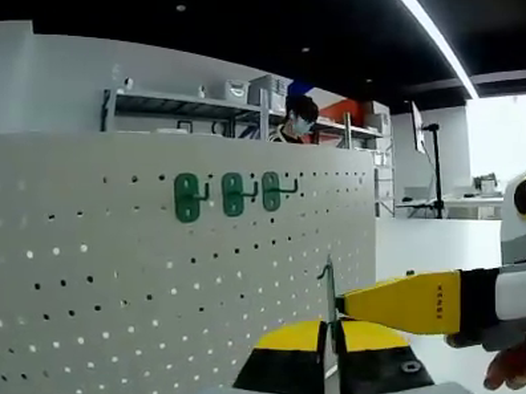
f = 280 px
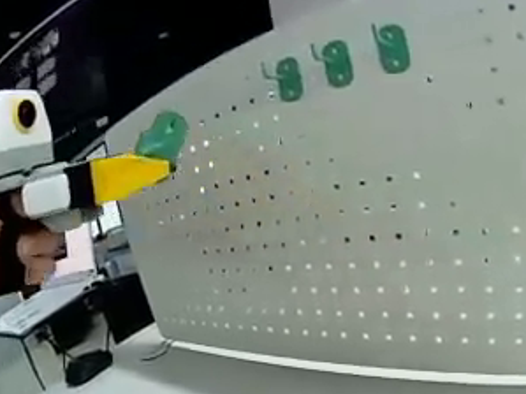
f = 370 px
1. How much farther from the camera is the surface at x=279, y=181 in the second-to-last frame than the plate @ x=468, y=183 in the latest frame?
6.7 centimeters
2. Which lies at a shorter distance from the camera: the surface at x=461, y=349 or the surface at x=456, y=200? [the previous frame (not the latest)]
the surface at x=461, y=349
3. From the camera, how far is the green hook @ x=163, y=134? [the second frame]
22.2 centimeters
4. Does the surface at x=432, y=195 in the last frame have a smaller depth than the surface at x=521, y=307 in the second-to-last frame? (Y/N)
N
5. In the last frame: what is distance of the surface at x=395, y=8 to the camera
27.4 centimeters
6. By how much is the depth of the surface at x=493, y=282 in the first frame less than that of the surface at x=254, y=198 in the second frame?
32.4 centimeters
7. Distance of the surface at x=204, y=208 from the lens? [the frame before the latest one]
26.7 centimeters
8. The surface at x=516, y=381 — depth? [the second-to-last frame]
9.1 centimeters
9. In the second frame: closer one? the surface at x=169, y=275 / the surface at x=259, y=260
the surface at x=259, y=260
